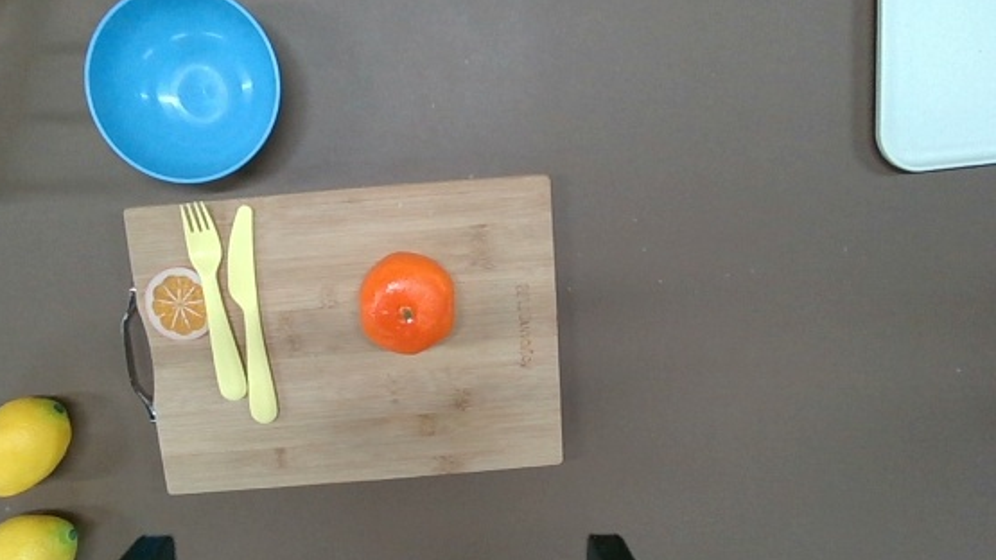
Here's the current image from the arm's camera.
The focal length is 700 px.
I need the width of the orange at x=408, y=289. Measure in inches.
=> 3 in
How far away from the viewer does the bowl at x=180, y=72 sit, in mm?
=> 510 mm
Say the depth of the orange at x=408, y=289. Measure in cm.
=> 49 cm
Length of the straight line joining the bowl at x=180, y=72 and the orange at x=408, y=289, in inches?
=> 9 in
